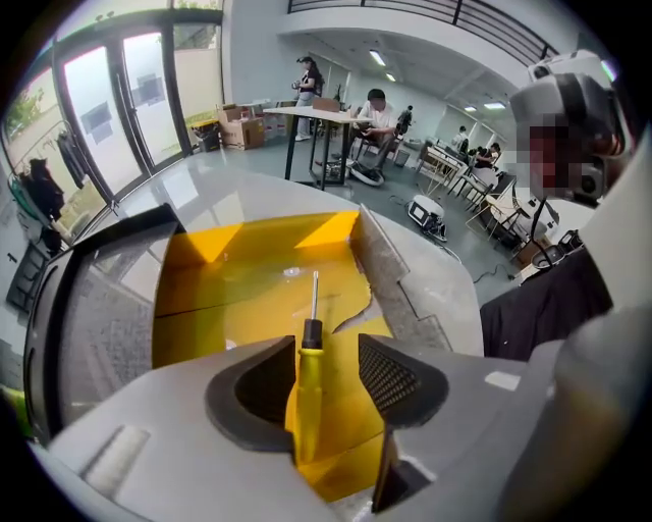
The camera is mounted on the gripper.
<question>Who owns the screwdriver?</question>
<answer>The photograph does not show who owns the screwdriver, so this cannot be determined.</answer>
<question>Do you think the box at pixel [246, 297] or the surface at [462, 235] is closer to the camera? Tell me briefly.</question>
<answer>Should be the box at pixel [246, 297].</answer>
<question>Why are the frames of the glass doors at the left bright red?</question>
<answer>The frames of the glass doors are not bright red; they are dark in colour.</answer>
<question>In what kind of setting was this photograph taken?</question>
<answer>The photograph was taken indoors, in a bright, open workspace with tables, chairs and large glass doors.</answer>
